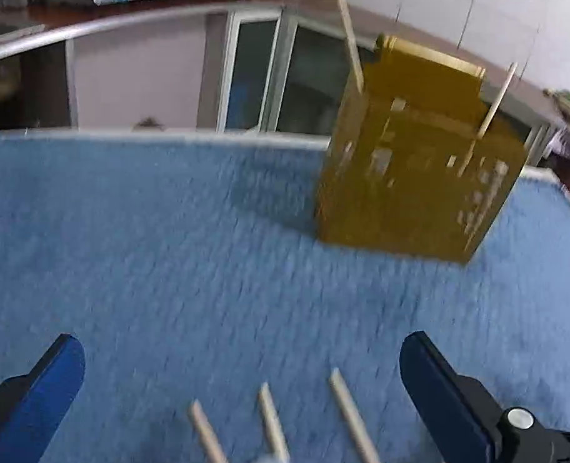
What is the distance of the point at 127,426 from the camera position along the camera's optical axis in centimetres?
18.0

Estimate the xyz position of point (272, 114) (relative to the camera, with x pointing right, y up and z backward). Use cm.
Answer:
(-4.9, 50.4, -161.9)

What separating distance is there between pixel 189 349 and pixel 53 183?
8.31 inches

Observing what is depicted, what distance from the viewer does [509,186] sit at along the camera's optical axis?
28.9 centimetres

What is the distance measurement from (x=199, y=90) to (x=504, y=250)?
1201mm

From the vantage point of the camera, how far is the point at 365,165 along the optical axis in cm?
27.6

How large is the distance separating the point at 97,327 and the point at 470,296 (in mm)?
303

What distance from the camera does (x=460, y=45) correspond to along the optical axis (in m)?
1.53

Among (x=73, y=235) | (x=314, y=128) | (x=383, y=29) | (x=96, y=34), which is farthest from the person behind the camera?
(x=314, y=128)

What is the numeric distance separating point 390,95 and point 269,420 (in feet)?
0.89

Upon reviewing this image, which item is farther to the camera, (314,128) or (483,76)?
(314,128)

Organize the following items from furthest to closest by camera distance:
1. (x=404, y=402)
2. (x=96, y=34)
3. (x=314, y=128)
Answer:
(x=314, y=128) > (x=96, y=34) > (x=404, y=402)

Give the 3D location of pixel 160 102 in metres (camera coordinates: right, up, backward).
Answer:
(-0.400, 0.424, -1.168)

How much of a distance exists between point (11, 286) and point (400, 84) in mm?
347

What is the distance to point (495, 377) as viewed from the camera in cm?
25.6

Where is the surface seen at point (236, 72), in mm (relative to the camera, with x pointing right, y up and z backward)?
(-168, 585, -1333)

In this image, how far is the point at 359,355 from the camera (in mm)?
251

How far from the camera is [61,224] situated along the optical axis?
0.902ft

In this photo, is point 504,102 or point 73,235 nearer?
point 73,235

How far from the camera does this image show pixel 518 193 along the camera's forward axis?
499mm

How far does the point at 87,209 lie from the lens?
29.5 centimetres

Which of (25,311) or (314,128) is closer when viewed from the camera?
(25,311)

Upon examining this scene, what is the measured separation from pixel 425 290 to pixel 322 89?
1317 mm
